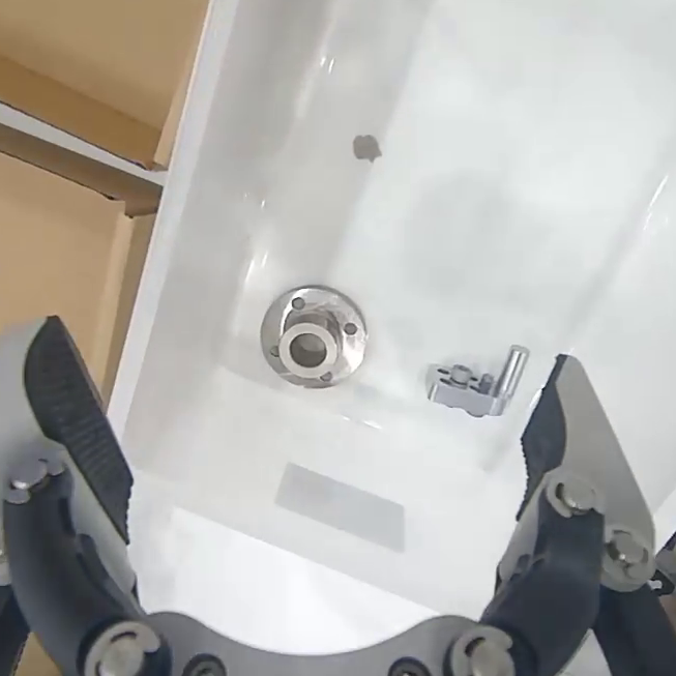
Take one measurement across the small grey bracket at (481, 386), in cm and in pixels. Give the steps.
Physical size ≈ 4.8 cm
Opposite edges: (429, 399), (520, 378)
Apparent size = √((520 - 429)² + (399 - 378)²) = 93 px
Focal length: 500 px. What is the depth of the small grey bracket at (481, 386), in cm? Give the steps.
Depth = focal length · physical size / apparent size = 500 · 4.8 / 93 = 25.8 cm
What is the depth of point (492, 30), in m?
0.206
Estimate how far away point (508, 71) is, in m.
0.211
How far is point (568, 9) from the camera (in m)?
0.199
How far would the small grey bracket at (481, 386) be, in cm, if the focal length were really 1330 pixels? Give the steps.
Depth = focal length · physical size / apparent size = 1330 · 4.8 / 93 = 68.6 cm
